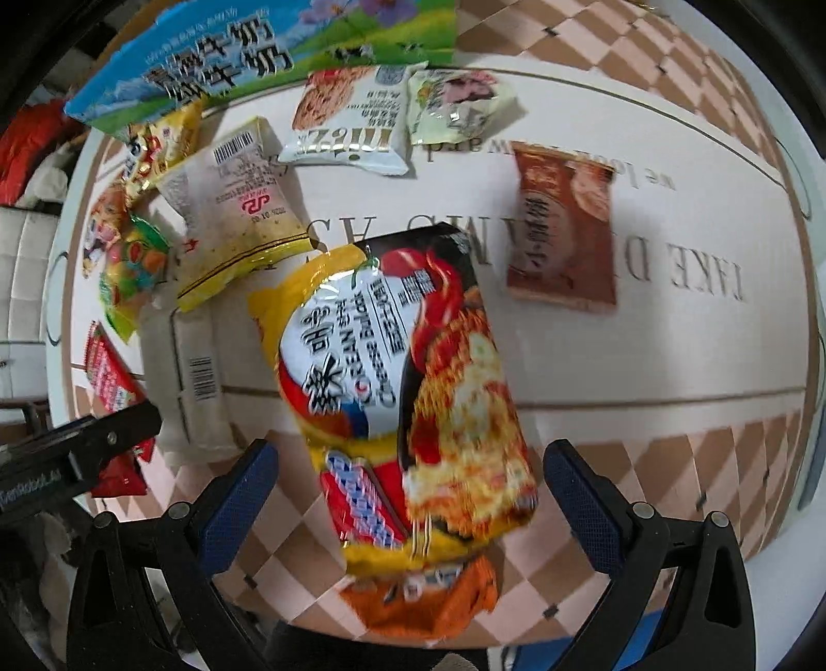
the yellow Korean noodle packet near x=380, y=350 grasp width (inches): 3.6
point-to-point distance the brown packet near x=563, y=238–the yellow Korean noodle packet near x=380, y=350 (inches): 3.8
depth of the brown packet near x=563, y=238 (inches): 5.1
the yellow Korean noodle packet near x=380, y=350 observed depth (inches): 5.0
